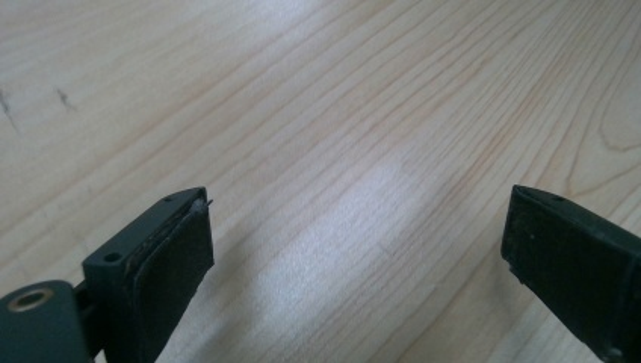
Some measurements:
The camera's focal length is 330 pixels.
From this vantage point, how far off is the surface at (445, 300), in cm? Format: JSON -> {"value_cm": 10.3}
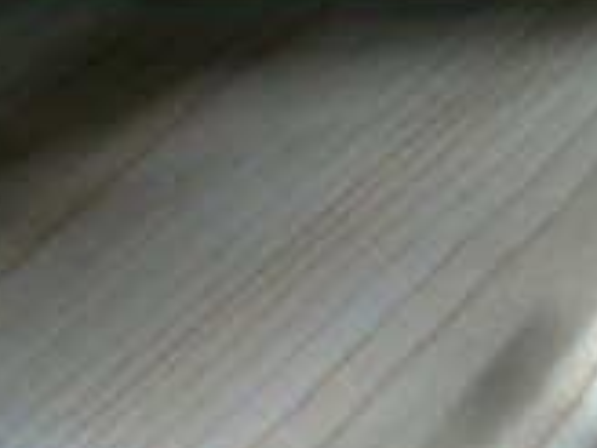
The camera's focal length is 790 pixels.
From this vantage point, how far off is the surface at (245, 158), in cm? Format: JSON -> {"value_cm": 12.2}
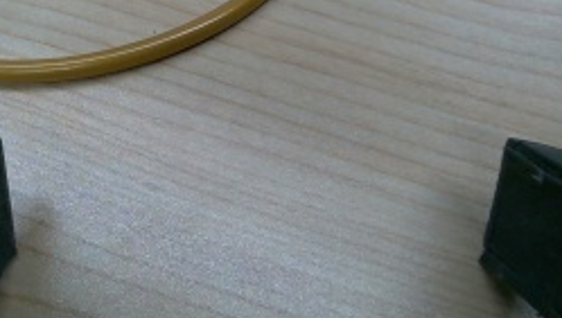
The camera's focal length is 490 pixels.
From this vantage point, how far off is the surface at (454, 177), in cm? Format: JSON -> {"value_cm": 14.4}
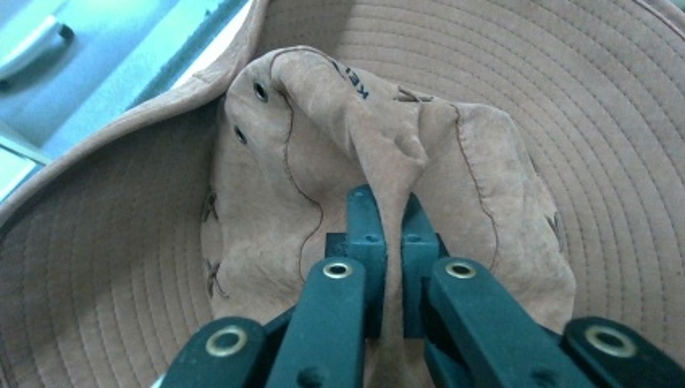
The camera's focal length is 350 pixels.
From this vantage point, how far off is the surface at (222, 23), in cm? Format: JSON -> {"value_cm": 140.5}
